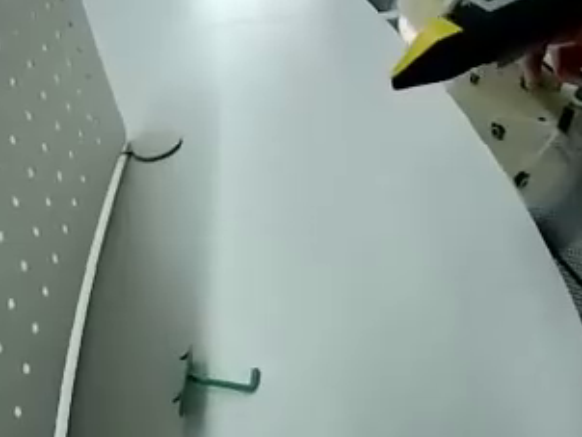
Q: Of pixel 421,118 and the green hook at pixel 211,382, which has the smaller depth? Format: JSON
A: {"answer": "green hook at pixel 211,382"}
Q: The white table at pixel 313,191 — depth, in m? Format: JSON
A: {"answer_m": 0.329}
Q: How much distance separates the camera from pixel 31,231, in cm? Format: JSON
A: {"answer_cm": 20.4}
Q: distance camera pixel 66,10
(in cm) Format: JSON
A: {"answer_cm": 25.3}
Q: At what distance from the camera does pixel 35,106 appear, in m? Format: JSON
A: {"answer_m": 0.215}
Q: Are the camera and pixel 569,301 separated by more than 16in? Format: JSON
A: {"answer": false}
